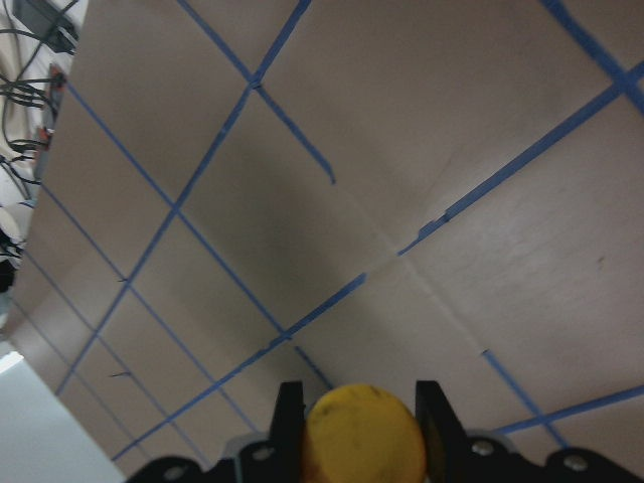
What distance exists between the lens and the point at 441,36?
0.386m

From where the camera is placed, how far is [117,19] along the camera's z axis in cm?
55.8

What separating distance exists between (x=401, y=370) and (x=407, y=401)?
5.1 cm

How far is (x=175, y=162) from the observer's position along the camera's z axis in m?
0.619

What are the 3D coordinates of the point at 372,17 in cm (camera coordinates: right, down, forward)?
(4.2, -19.5, 40.7)

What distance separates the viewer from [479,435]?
4.66 inches

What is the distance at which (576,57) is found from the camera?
13.62 inches

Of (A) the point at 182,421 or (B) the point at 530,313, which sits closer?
(B) the point at 530,313

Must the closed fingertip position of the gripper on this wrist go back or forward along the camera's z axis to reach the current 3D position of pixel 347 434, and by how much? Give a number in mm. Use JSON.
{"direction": "back", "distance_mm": 24}

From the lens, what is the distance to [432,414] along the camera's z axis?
13.4 centimetres

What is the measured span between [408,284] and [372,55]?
0.788 feet

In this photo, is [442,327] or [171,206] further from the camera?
[171,206]

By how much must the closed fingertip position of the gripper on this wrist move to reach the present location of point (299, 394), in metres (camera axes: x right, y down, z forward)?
(-0.020, -0.010, -0.014)

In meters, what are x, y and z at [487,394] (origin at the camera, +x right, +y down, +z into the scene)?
(0.186, 0.175, 0.533)

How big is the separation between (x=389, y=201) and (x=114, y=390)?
0.896 m

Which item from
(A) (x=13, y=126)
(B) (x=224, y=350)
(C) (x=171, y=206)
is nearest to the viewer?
(C) (x=171, y=206)

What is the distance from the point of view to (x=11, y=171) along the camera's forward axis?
100.7cm

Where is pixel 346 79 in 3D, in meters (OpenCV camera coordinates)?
(0.021, -0.154, 0.445)

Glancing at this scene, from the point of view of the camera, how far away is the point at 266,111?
1.669ft

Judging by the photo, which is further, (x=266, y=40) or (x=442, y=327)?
(x=442, y=327)

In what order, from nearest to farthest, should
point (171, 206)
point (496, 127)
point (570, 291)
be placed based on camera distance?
1. point (496, 127)
2. point (570, 291)
3. point (171, 206)

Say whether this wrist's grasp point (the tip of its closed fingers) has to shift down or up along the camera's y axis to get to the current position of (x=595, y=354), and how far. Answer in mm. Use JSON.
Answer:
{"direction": "down", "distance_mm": 50}

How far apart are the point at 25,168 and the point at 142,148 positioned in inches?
17.30

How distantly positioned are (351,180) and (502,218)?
156 millimetres

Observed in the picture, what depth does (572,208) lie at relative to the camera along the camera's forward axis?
39.6cm

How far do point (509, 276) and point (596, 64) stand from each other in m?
0.199

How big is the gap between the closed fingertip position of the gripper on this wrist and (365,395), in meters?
0.016
